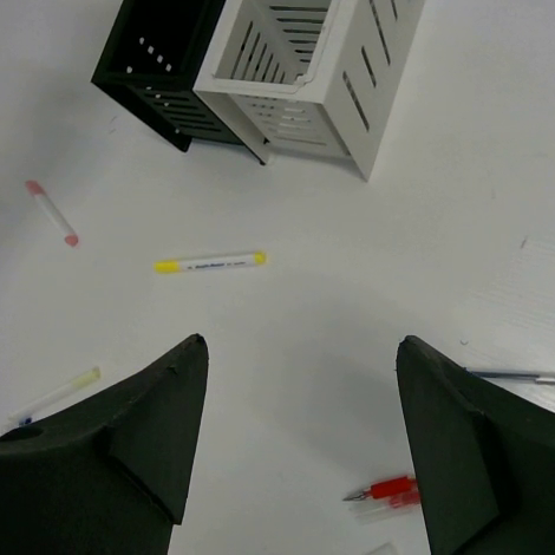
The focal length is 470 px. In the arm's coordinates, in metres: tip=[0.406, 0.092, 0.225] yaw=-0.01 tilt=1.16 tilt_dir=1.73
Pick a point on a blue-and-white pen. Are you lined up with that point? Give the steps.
Blue-and-white pen: pixel (544, 378)
Where the gripper would land if it went straight down: (416, 381)
Gap right in the picture: about 0.091 m
Gap up in the picture: about 0.000 m
Picture right, in the arm's axes = (cos(yaw), sin(yaw)) = (cos(-0.01), sin(-0.01)) = (1.000, -0.010)
Picture up, in the arm's axes = (-sin(yaw), cos(yaw)) = (0.010, 1.000)
Move = gap right * picture right + gap up * picture up = 0.091 * (1.000, -0.010) + 0.000 * (0.010, 1.000) = (0.091, -0.001) m
New position = tip + move = (0.406, 0.092) + (0.091, -0.001) = (0.497, 0.091) m
Distance to move = sqrt(0.091^2 + (-0.001)^2) = 0.091 m
Lined up (within 0.02 m)? 0.091 >= 0.02, so no
